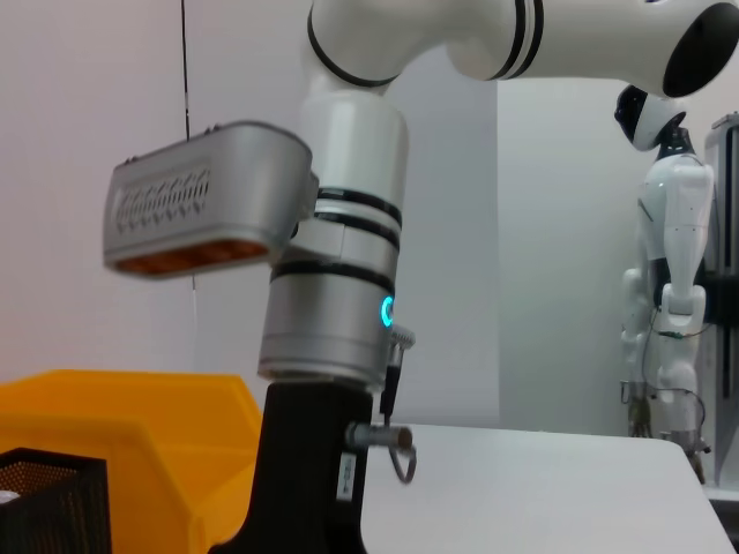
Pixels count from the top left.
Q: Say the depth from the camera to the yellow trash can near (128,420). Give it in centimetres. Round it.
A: Approx. 45 cm
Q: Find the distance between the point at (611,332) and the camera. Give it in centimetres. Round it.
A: Approx. 248 cm
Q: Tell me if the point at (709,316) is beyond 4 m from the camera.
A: No
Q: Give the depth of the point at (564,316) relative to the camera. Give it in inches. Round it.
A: Approx. 99 in
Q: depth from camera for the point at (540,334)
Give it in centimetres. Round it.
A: Approx. 255 cm
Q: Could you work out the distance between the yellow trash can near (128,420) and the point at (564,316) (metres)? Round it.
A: Approx. 2.25 m
